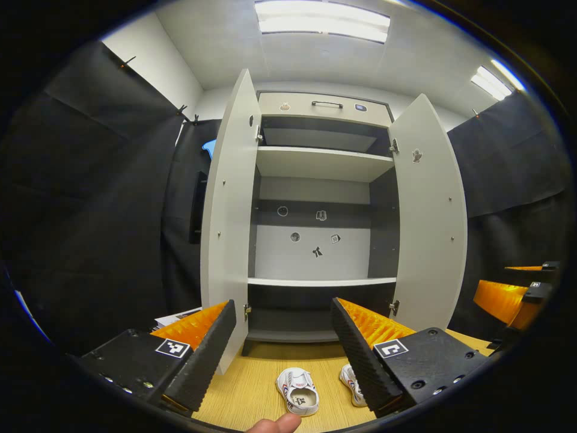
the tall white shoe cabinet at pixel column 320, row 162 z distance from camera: 0.660 metres
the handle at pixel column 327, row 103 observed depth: 0.601 metres
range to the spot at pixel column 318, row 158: 0.634 metres
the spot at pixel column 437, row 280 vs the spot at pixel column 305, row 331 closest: the spot at pixel column 437, row 280
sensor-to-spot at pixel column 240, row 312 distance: 0.413 metres
